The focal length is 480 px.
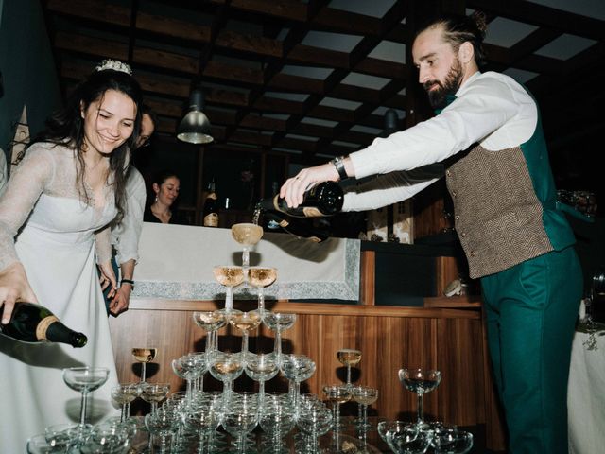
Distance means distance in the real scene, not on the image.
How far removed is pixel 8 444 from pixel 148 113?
5.40 feet

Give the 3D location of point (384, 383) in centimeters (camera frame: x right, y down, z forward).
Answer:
(48, 93, 282)

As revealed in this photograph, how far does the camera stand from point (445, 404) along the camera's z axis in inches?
115

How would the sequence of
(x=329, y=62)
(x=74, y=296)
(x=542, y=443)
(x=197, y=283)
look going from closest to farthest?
(x=542, y=443) < (x=74, y=296) < (x=197, y=283) < (x=329, y=62)

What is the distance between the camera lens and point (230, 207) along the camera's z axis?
22.7 ft

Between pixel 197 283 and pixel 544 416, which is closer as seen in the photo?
pixel 544 416

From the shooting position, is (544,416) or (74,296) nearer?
(544,416)

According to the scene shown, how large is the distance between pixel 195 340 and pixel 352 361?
113cm

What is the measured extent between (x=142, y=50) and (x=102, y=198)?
386 centimetres

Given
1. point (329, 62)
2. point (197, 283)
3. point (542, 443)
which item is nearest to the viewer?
point (542, 443)

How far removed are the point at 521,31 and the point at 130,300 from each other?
421 cm

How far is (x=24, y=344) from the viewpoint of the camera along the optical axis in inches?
59.7

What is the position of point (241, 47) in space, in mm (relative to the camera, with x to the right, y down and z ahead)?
(-601, -1765, 4691)

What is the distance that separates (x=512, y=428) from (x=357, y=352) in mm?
628

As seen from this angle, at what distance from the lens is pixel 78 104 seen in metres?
1.67

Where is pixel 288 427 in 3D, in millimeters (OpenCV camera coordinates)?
(-36, 525, 1243)

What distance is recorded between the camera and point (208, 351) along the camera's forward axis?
4.83 ft

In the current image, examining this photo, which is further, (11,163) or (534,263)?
(11,163)

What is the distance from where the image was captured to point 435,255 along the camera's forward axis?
3375 mm

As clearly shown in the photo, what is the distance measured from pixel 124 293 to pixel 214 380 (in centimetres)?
71

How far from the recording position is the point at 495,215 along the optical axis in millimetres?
1393

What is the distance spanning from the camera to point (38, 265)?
158 cm

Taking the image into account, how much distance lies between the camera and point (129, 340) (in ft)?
8.21
